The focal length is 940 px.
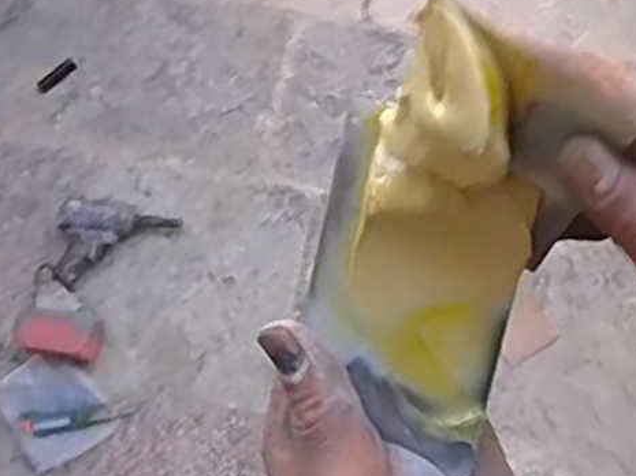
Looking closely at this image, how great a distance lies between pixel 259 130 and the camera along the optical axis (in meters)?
1.66

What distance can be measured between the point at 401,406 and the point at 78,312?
131.6 centimetres

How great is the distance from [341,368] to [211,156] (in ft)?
4.40

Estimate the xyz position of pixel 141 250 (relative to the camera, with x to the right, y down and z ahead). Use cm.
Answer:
(-28.5, 1.8, 160.9)

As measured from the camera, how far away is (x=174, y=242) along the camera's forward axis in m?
1.61

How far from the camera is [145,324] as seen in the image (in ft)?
5.20

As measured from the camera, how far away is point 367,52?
162.0 centimetres

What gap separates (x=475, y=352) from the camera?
34.9 centimetres

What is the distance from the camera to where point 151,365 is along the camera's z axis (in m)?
1.57

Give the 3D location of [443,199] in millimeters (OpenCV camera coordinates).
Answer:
(44, -14, 323)

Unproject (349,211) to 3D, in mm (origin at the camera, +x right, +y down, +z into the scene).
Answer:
(12, -10, 343)

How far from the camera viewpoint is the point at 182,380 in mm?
1565

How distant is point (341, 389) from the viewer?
0.34 metres

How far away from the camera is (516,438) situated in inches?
59.52
